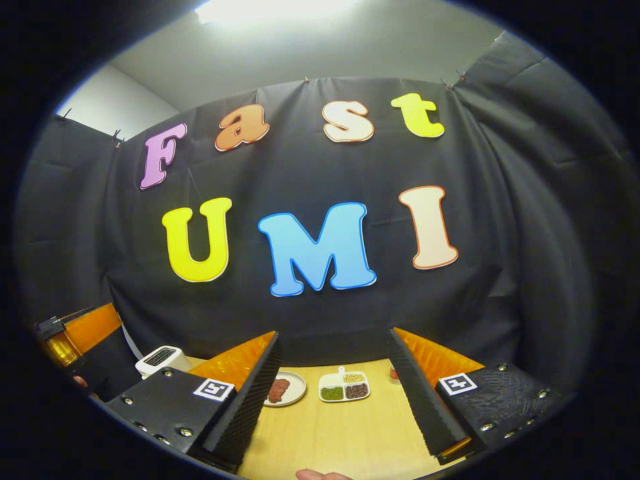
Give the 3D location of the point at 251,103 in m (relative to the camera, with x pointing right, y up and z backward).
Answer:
(-0.288, 0.636, -0.676)

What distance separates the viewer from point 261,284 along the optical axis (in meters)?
0.673

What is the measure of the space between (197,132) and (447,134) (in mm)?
1002

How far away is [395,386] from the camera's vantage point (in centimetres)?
48.7

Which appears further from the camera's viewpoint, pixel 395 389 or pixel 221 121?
pixel 221 121

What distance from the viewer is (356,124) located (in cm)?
66.4

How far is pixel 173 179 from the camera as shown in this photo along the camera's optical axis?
0.670 m

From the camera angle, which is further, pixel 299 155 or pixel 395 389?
pixel 299 155

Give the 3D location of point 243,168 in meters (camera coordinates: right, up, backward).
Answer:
(-0.269, 0.283, -0.676)

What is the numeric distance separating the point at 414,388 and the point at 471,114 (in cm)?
103.5

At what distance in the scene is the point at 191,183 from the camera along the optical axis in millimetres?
679

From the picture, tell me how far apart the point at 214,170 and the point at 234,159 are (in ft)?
0.288

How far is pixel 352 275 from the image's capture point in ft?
2.143

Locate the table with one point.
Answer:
(341,433)

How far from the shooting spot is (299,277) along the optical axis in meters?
0.672

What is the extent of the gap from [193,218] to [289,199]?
0.366 metres

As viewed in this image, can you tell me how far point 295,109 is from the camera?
678 mm
